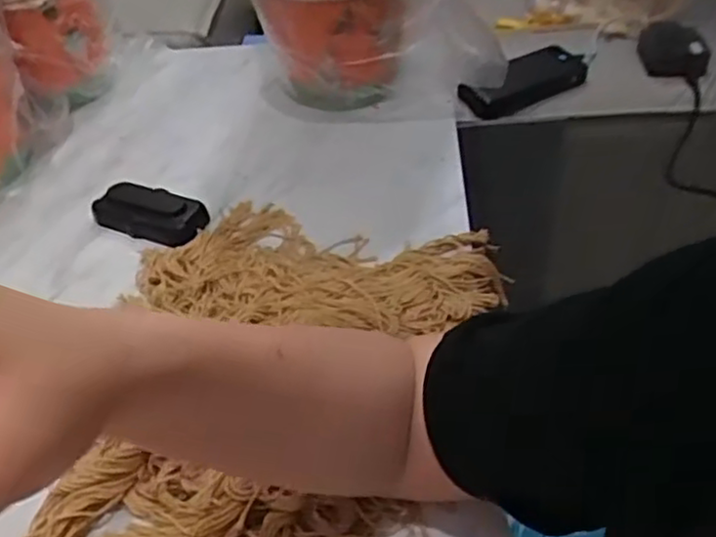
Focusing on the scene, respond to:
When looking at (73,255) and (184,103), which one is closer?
(73,255)

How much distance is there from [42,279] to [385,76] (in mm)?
379

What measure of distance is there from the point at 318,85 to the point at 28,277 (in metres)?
0.330

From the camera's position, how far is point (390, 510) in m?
0.423

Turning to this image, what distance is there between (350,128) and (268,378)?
49.5cm

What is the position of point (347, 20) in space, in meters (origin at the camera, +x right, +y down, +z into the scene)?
(-0.010, -0.235, 0.667)

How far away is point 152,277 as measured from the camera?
581 millimetres

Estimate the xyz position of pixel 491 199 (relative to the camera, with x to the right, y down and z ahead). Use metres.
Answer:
(0.176, -0.091, 0.926)

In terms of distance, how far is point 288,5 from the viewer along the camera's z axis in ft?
2.216

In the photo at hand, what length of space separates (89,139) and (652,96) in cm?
67.4

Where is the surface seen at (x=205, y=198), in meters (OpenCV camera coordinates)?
(-0.150, -0.069, 0.692)

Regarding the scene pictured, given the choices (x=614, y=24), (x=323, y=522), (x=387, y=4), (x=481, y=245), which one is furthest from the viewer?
(x=614, y=24)

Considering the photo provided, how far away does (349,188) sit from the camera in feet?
2.230

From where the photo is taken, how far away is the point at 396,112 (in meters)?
0.755

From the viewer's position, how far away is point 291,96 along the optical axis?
0.781m

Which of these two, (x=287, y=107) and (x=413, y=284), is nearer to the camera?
(x=413, y=284)

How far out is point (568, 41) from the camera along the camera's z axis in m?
0.932

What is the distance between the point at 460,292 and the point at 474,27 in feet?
1.066

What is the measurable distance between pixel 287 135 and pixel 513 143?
286mm

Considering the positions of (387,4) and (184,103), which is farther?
(184,103)

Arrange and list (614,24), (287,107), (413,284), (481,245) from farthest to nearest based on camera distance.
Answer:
1. (614,24)
2. (287,107)
3. (481,245)
4. (413,284)

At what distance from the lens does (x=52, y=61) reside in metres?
0.757

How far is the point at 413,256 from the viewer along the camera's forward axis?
1.893ft
